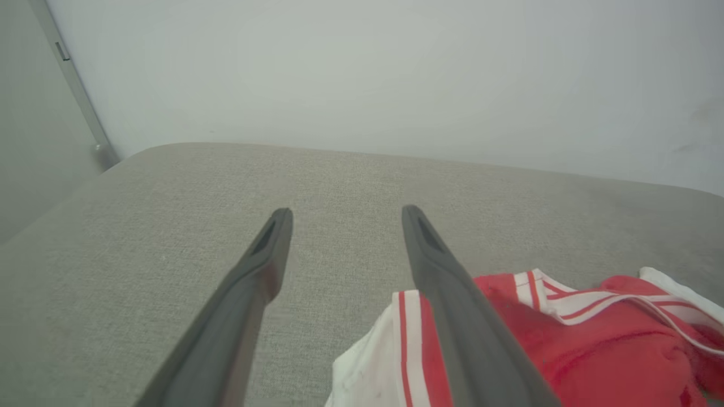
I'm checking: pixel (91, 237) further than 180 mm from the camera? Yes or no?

Yes.

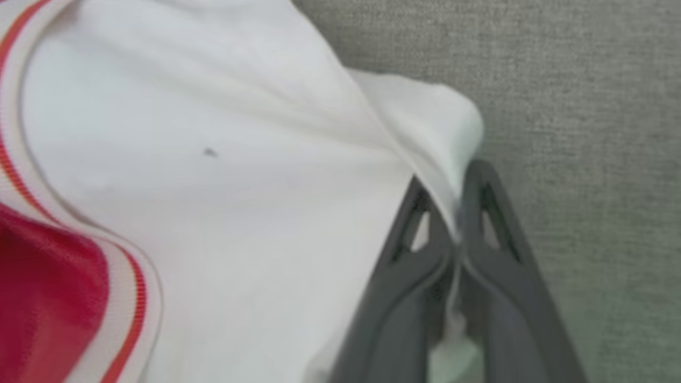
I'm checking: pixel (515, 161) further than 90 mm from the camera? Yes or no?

Yes.

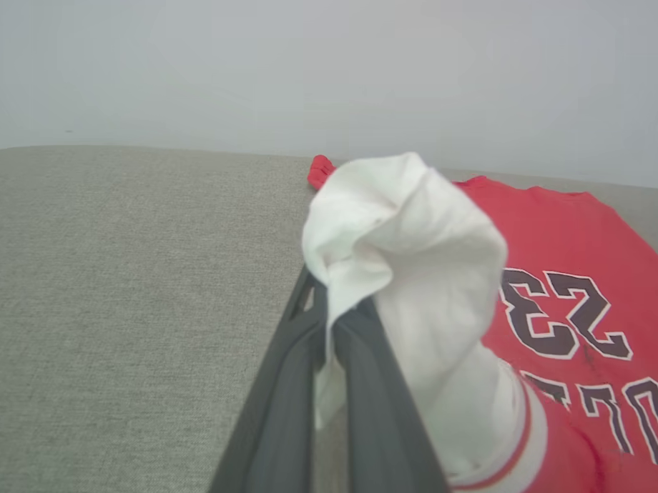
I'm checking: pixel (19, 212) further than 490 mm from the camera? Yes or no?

No.

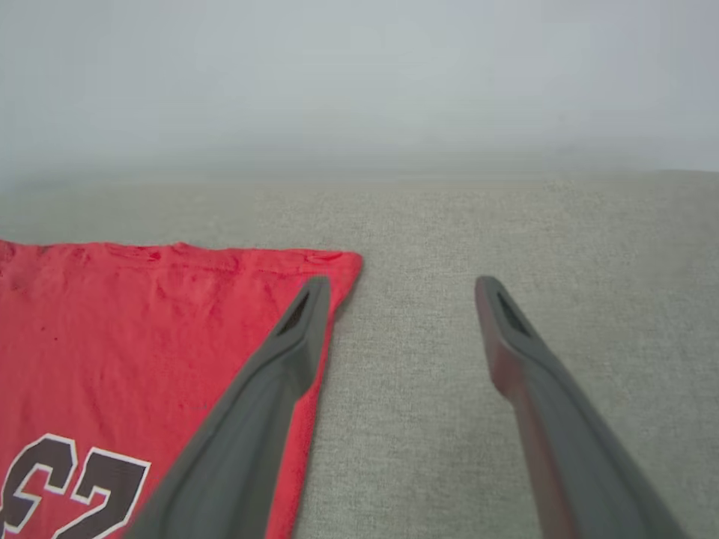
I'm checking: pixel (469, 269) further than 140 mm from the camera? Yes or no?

Yes.

